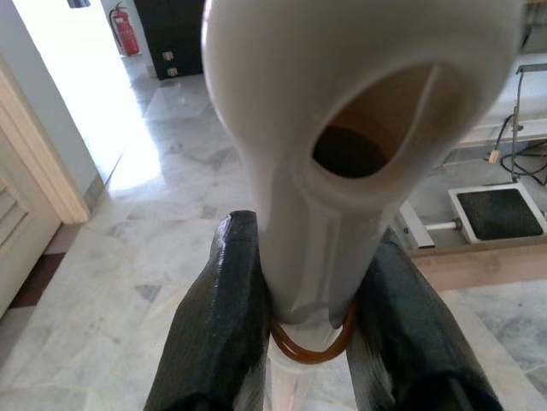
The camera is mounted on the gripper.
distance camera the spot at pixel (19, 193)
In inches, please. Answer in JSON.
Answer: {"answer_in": 46.9}
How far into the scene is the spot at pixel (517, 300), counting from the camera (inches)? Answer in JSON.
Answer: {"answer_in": 37.5}
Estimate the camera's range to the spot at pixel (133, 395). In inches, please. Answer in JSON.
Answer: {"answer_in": 33.4}
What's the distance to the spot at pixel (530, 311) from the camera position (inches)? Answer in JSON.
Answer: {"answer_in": 36.4}
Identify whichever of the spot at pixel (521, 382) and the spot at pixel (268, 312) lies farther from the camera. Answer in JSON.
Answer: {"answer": "spot at pixel (521, 382)"}
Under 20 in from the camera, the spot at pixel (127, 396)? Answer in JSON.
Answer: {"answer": false}
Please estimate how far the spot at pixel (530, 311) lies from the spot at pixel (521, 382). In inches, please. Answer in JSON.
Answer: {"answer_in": 8.2}
